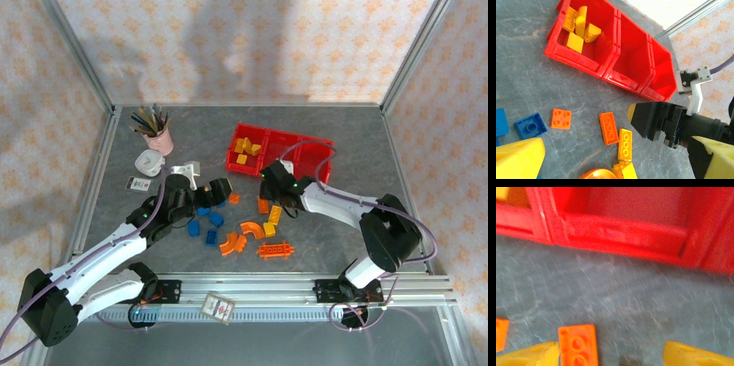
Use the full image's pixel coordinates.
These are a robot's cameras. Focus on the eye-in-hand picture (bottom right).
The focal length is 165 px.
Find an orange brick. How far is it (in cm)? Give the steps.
Location: (578, 356)
Opposite edges: (561, 359), (598, 356)
Size in the image = sqrt((598 - 561)**2 + (359 - 356)**2) = 37 px
True size ~ 3.3 cm
Distance = focal length * true size / size in the image = 165 * 3.3 / 37 = 14.7 cm
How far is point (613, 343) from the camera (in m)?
0.15
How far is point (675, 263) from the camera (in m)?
0.13
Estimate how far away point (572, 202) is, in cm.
13.7
